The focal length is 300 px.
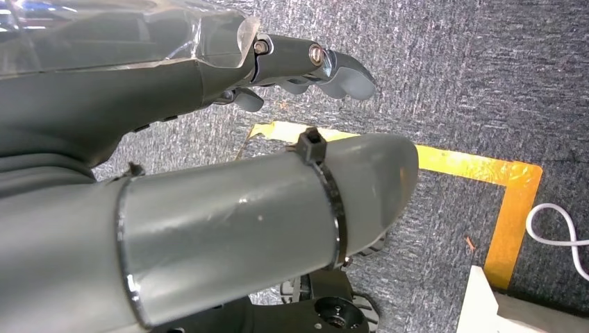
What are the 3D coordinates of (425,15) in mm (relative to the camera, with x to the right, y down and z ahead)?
(242, -277, 552)

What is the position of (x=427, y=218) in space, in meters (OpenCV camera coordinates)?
(0.251, 0.103, 0.566)

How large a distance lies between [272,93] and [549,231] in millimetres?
588

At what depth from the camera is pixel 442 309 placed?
22.21 inches

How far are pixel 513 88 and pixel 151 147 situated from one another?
90.6 centimetres

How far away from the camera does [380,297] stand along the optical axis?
614 mm

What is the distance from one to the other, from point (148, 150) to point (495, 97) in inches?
35.23

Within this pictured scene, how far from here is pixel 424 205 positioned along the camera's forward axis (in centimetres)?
56.7

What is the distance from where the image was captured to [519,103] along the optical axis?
498 mm

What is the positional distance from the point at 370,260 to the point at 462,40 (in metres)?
0.45

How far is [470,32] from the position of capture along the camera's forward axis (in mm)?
523

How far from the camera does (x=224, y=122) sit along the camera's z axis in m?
0.78

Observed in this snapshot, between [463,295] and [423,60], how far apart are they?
44.2cm

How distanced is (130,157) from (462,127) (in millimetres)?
930

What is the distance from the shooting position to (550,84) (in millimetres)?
479

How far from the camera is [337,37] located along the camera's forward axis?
0.63m

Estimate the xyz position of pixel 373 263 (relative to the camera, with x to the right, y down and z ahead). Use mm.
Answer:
(161, 205, 616)

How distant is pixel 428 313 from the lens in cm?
57.6
